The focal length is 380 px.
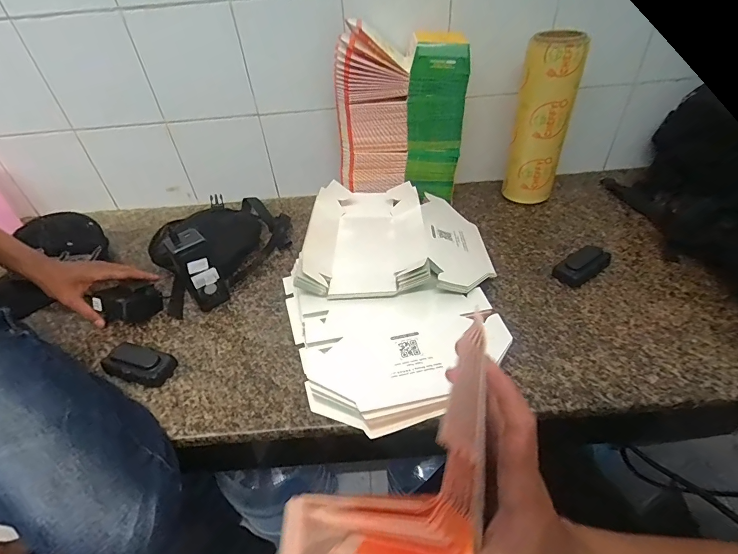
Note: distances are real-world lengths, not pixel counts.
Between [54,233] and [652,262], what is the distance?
44.04 inches

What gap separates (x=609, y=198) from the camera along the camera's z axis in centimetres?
87.2

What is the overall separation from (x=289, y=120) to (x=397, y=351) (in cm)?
56.6

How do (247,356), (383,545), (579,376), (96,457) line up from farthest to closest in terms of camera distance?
1. (247,356)
2. (579,376)
3. (96,457)
4. (383,545)

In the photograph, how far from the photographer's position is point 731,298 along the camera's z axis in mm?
586

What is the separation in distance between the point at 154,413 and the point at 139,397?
0.140 feet

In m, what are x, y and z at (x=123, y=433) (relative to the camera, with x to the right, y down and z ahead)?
(-0.294, 0.187, 0.453)

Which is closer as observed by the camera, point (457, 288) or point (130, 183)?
point (457, 288)

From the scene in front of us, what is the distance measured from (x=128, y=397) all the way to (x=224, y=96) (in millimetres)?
616

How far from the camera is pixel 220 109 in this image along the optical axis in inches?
32.21

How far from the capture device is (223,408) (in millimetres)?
509

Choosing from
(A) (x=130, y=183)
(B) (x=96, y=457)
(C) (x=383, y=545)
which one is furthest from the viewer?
(A) (x=130, y=183)

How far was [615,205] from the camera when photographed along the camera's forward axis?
852 millimetres

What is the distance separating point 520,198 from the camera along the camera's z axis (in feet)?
2.874

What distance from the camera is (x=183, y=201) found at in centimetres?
95.2

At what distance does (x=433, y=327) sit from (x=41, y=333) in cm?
64.8

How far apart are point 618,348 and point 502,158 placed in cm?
51.8

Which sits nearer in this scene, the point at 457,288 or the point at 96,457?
the point at 96,457

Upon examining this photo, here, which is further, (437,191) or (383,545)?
(437,191)

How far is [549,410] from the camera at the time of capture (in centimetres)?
47.7

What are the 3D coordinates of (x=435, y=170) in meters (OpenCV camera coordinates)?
(0.138, -0.221, 0.787)

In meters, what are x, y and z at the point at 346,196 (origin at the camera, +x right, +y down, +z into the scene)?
(-0.047, -0.164, 0.773)

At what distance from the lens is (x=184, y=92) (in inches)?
31.34
